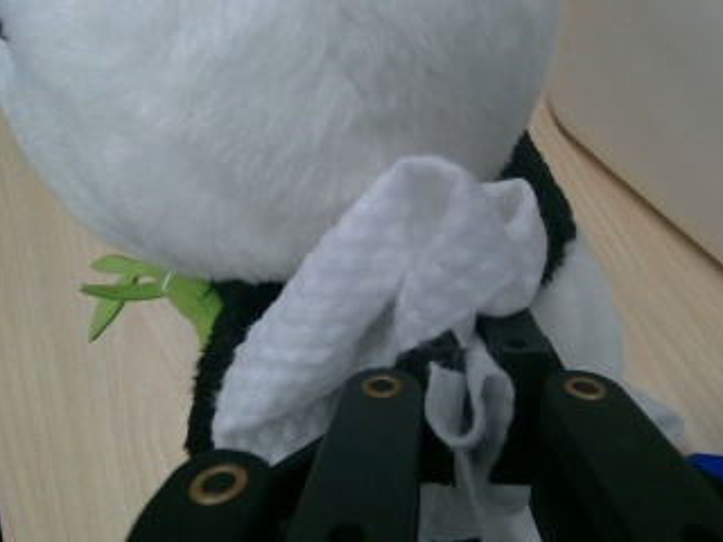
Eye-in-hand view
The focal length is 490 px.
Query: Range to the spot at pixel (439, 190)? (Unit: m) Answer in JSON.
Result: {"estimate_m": 0.08}
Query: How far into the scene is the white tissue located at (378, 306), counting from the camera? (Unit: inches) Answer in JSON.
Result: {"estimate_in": 4}
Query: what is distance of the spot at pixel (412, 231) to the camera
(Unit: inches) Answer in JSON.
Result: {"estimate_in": 3}
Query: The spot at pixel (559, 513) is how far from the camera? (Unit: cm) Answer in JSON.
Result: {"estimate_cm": 6}
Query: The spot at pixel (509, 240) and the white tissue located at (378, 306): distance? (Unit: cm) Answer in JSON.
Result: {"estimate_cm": 3}
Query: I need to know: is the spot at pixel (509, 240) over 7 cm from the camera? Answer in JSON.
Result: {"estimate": true}
